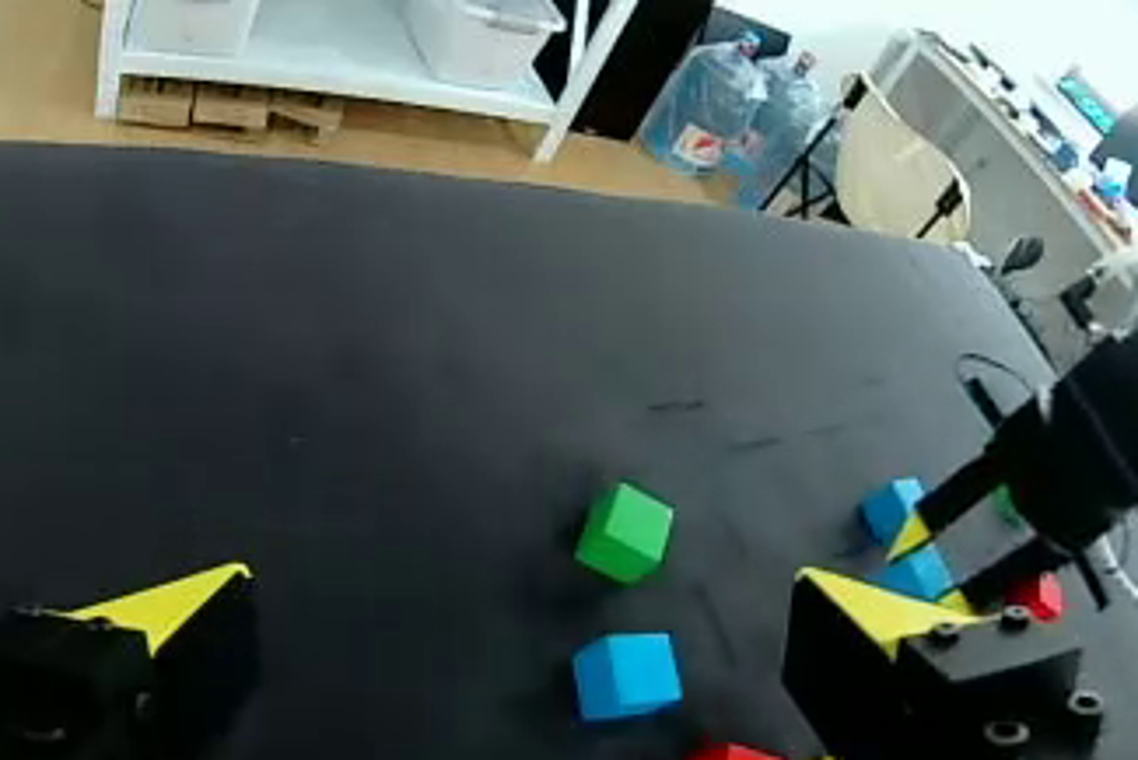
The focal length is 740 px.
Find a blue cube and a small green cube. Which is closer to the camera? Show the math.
Blue cube: pixel (621, 677), depth ≈ 25.5 cm
Small green cube: pixel (632, 523), depth ≈ 30.9 cm
Compare the depths: 25.5 < 30.9
Closer to the camera: blue cube
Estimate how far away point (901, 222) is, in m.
1.579
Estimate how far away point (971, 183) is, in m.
2.905
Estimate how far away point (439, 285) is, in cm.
40.1
